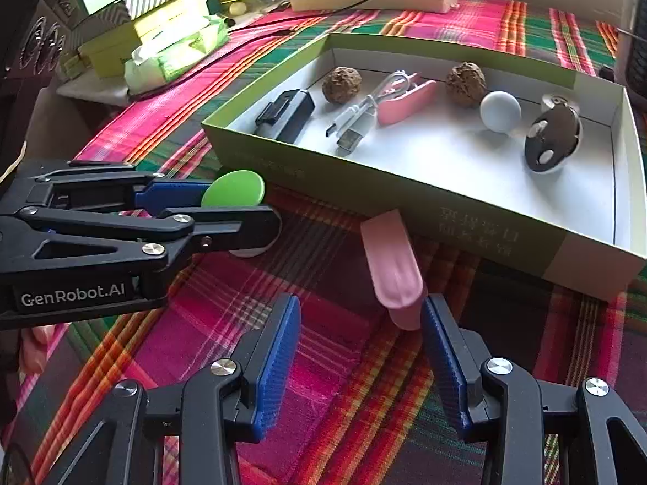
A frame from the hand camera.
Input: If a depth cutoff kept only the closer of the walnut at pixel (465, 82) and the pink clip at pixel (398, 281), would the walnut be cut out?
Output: Yes
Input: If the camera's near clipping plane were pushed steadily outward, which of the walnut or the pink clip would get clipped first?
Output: The pink clip
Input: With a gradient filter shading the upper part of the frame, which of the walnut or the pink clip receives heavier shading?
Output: The walnut
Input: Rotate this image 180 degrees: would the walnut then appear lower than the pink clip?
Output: Yes
